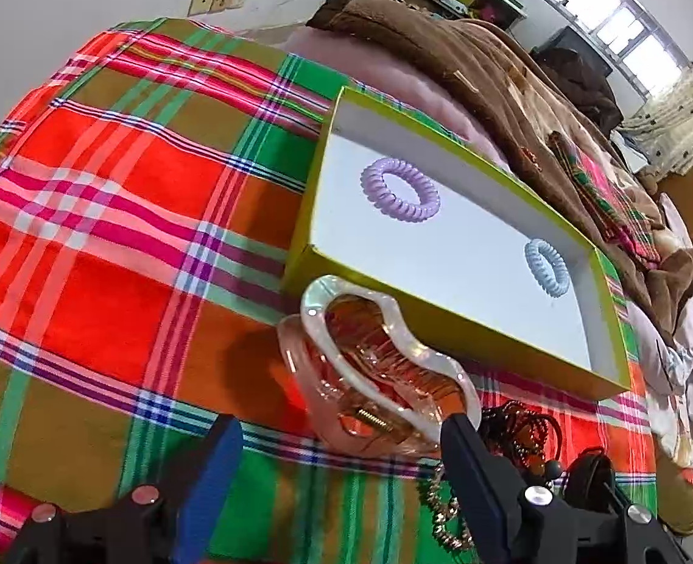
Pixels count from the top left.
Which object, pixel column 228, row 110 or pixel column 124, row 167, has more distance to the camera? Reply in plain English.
Pixel column 228, row 110 is further away.
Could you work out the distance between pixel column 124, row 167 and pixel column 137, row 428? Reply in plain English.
Roughly 0.122 meters in a straight line.
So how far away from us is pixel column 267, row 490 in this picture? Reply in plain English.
Pixel column 267, row 490 sits about 0.120 meters away.
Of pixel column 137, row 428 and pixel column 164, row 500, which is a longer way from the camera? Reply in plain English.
Pixel column 137, row 428 is deeper.
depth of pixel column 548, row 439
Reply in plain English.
0.200 meters.
